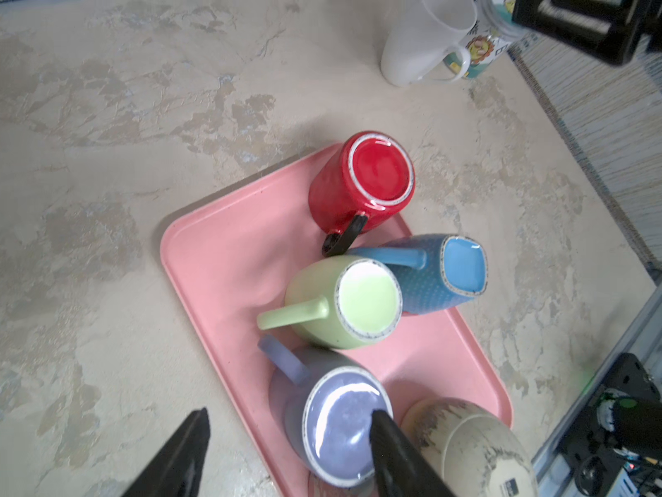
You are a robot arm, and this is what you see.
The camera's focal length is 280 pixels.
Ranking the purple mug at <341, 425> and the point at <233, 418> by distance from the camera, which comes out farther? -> The point at <233, 418>.
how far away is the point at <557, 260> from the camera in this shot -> 47.9 cm.
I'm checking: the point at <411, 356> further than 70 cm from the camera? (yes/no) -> No.
